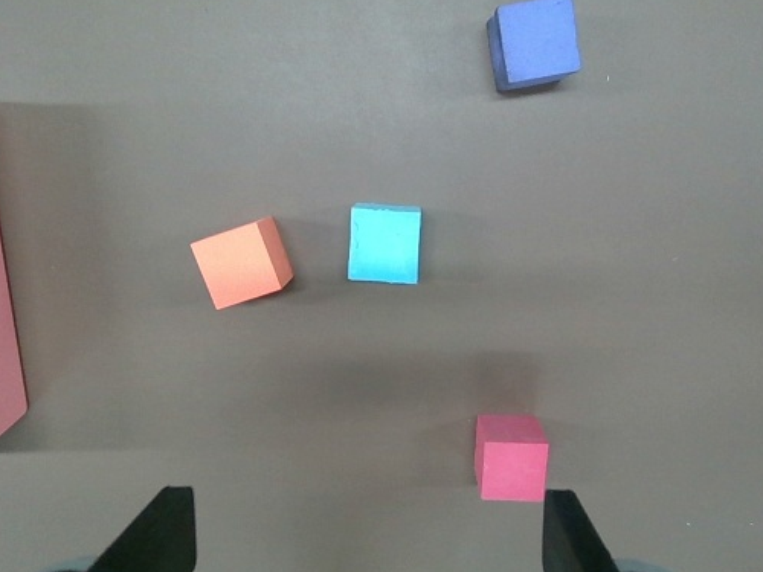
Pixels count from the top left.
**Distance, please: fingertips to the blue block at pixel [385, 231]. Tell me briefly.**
My estimate: 341 millimetres.

